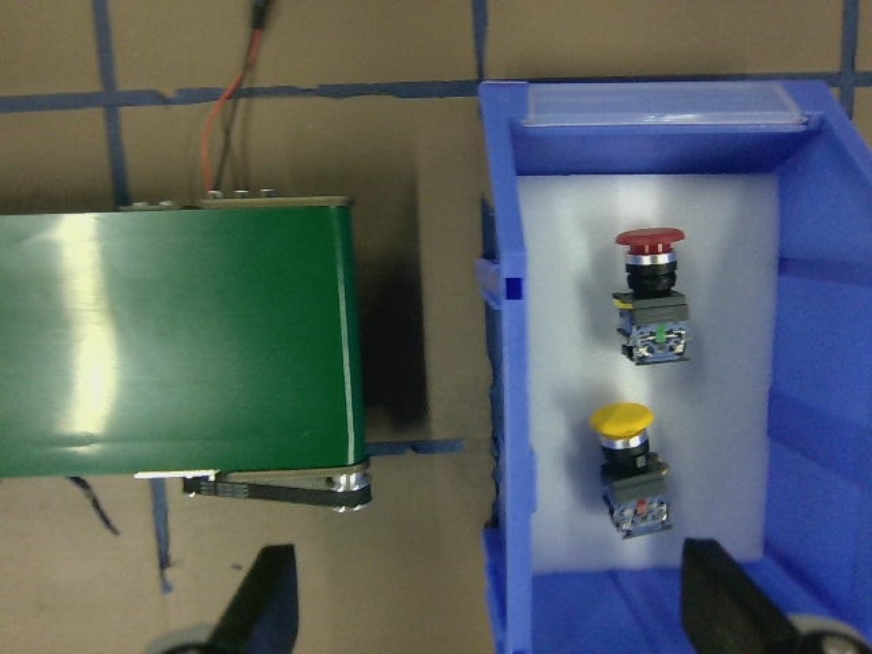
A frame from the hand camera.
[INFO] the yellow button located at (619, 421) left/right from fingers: right: 9.6 cm
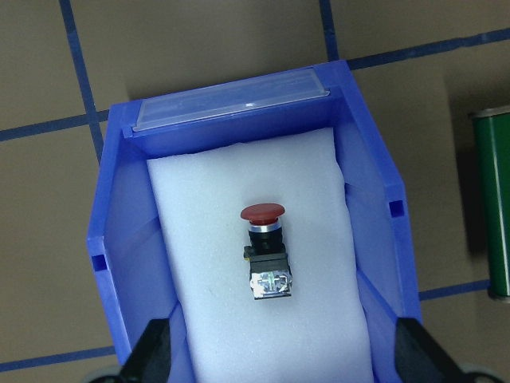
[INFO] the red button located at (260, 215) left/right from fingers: left: 1.0 cm
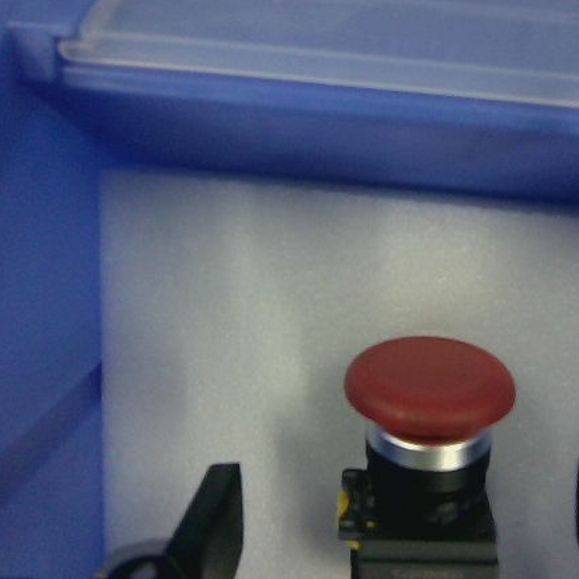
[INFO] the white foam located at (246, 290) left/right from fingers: left: 4.1 cm
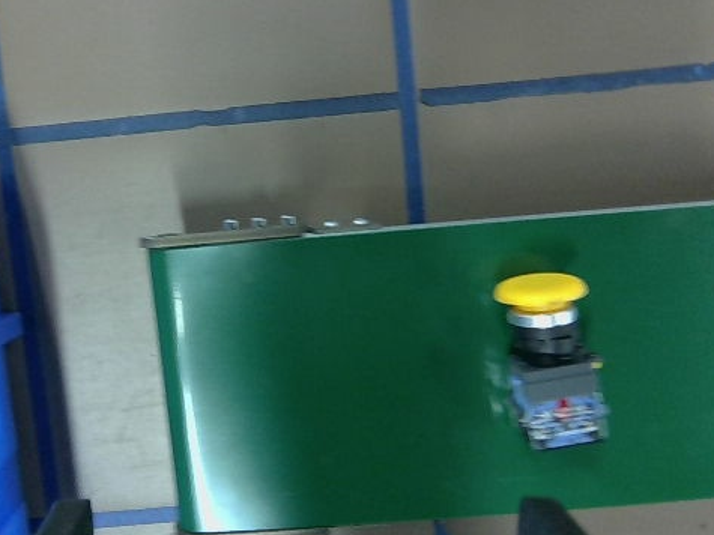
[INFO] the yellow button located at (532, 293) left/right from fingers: right: 11.7 cm
